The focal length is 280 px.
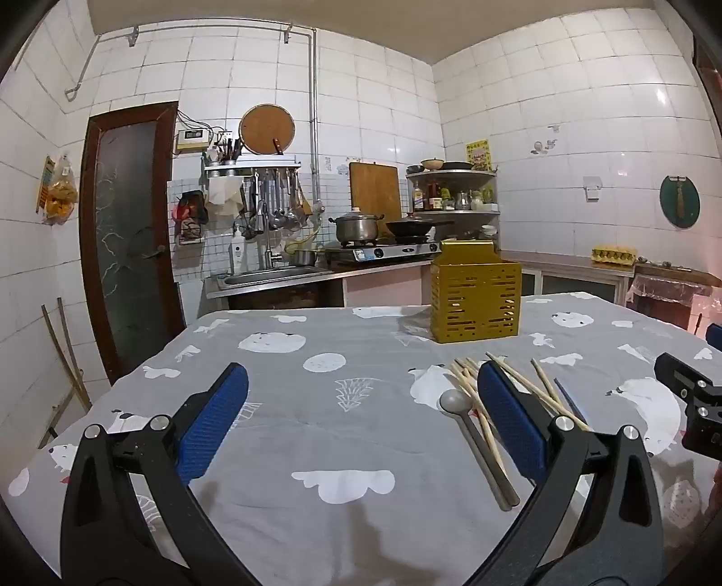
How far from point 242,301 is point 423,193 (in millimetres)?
1678

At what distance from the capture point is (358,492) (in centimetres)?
16.9

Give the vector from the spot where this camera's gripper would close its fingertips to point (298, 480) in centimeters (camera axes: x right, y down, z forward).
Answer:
(-5.0, 12.0, 4.9)

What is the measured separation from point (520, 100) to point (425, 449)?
2456 millimetres

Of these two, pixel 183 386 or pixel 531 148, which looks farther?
pixel 531 148

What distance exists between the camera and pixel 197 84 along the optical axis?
3.932ft

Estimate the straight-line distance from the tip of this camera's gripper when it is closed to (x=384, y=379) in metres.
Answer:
0.233

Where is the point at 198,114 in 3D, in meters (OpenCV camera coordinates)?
(-1.002, -1.066, 1.257)

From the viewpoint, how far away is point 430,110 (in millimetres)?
2246

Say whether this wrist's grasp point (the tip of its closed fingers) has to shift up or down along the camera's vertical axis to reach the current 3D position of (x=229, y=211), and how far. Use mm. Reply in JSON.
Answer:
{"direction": "up", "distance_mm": 453}

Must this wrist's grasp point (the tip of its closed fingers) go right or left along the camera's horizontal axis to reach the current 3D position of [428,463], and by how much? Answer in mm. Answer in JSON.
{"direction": "right", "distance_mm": 57}

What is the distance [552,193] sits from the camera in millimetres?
1615

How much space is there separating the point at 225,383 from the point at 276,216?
161.8cm

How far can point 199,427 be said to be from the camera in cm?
6.6

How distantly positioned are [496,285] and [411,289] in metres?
1.188

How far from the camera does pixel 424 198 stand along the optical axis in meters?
2.164

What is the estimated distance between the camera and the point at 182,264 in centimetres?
138.2

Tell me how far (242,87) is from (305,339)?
1.796 meters

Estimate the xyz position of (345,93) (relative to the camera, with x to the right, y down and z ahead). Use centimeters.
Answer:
(-11.9, -149.2, 176.9)

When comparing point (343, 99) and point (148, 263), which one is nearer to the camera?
point (148, 263)

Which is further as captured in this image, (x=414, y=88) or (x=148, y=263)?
(x=414, y=88)

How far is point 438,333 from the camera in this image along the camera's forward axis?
450 mm

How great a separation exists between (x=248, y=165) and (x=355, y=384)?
4.990ft

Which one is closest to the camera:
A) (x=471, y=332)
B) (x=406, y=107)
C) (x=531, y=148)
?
(x=471, y=332)

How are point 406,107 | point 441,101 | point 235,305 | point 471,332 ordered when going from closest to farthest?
point 471,332, point 235,305, point 406,107, point 441,101

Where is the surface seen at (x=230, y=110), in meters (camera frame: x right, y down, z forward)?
(-0.823, -1.117, 1.366)

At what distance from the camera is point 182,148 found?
1.235m
